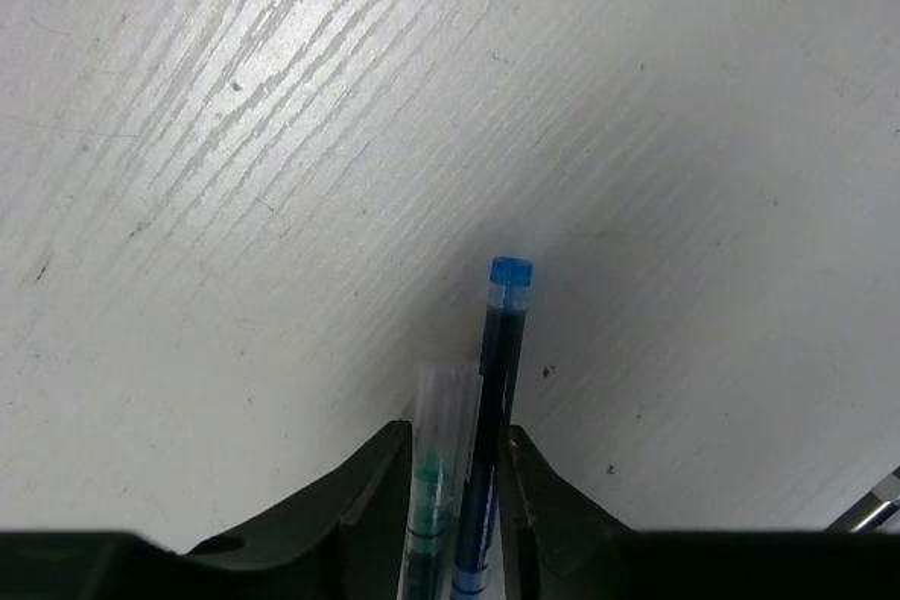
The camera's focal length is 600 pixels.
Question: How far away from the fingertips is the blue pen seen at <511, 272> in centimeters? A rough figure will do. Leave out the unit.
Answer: 4

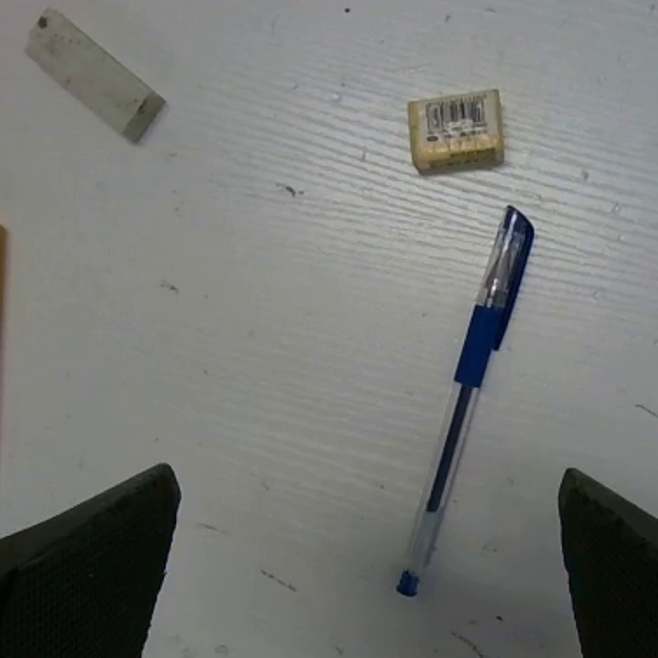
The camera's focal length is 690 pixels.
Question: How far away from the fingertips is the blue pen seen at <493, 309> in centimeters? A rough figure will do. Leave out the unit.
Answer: 12

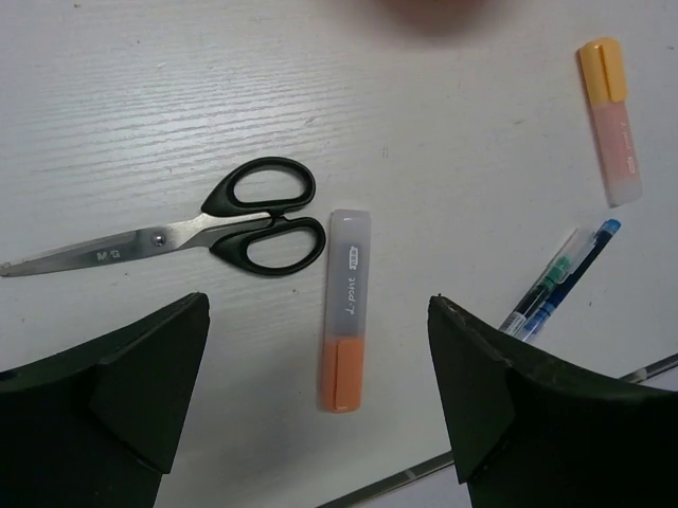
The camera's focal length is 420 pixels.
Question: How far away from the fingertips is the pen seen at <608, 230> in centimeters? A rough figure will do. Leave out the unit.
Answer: 27

